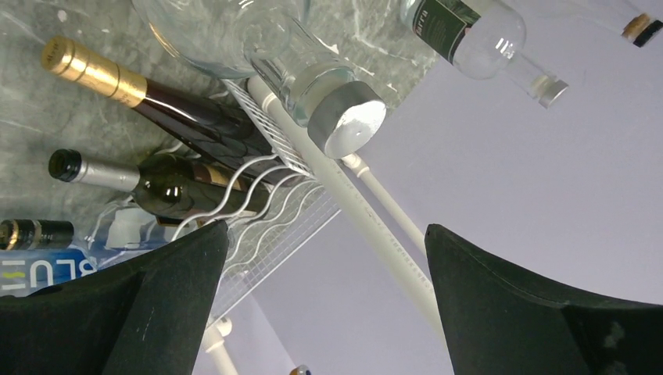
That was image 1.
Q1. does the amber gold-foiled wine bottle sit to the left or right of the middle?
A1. left

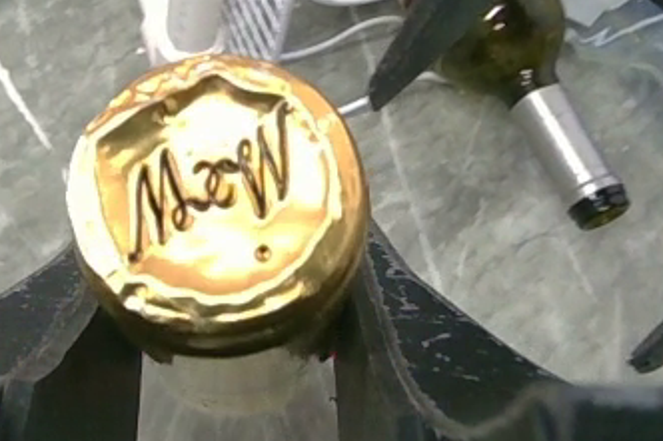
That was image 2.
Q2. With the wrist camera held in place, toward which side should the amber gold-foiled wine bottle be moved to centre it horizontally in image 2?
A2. left

